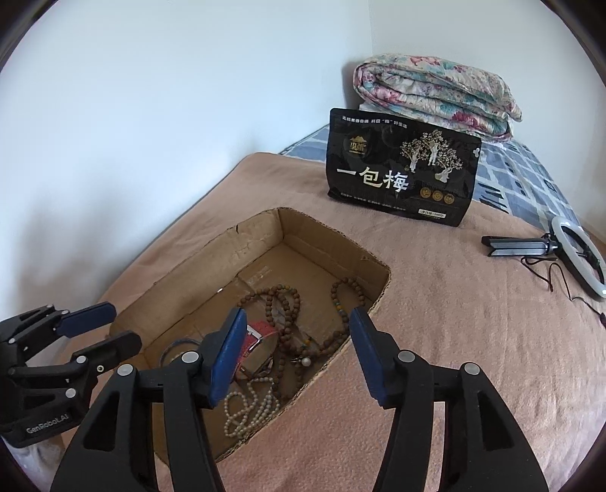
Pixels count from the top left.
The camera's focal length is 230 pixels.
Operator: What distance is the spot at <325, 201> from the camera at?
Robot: 0.383 meters
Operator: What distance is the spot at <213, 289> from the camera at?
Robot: 0.265 meters
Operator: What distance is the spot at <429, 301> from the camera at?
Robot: 0.236 meters
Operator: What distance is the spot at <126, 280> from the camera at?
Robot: 0.292 meters
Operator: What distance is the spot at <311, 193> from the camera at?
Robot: 0.403 meters
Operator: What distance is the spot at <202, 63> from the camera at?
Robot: 0.305 meters
